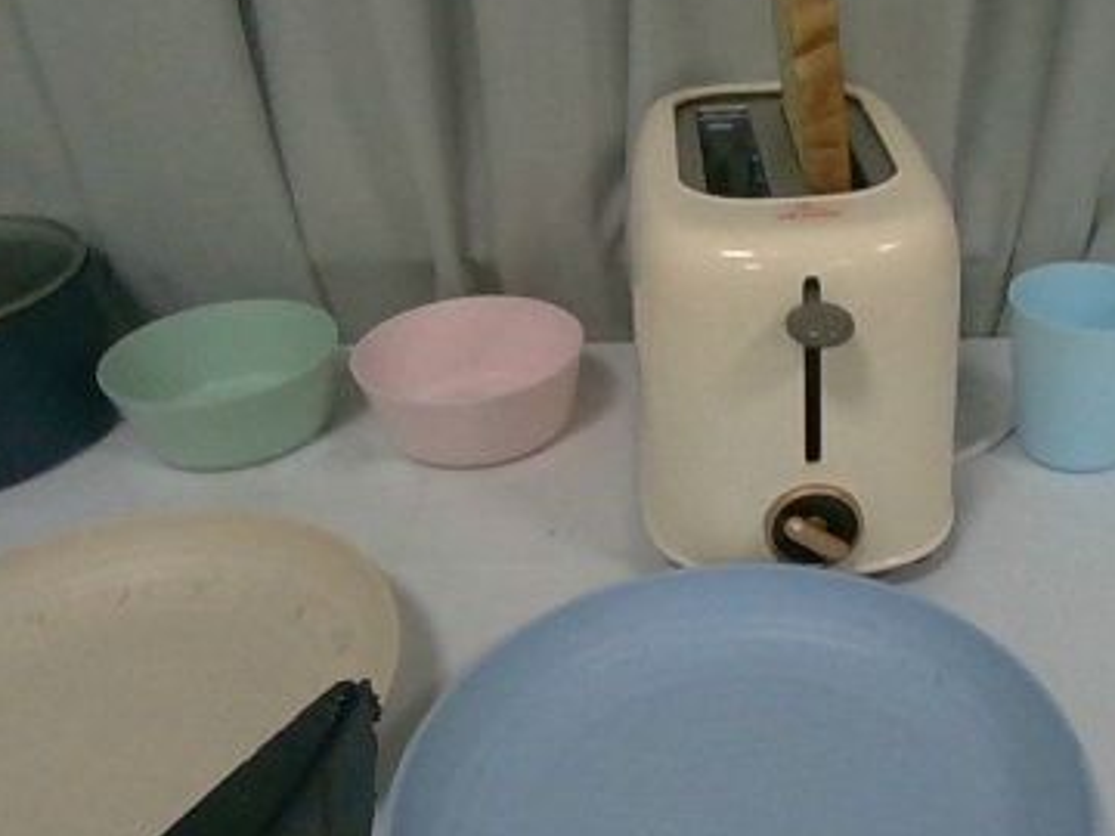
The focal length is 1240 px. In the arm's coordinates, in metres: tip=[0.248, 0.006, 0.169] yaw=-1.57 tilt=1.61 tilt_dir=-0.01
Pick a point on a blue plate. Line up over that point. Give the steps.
Blue plate: at (744, 828)
Where the gripper would land: below the image
Offset right in the image: about -0.010 m
Offset up in the image: about 0.221 m
Image right, in the arm's axes = (cos(yaw), sin(yaw)) = (cos(-1.57), sin(-1.57)) = (0.001, -1.000)
Image up, in the arm's axes = (-sin(yaw), cos(yaw)) = (1.000, 0.001)
Move = offset right * image right + offset up * image up = -0.010 * (0.001, -1.000) + 0.221 * (1.000, 0.001) = (0.221, 0.010) m
Target = tip + move = (0.248, 0.006) + (0.221, 0.010) = (0.469, 0.016) m
Distance to move = sqrt(0.221^2 + 0.010^2) = 0.221 m
Lined up already (within 0.02 m)? 0.221 >= 0.02, so no
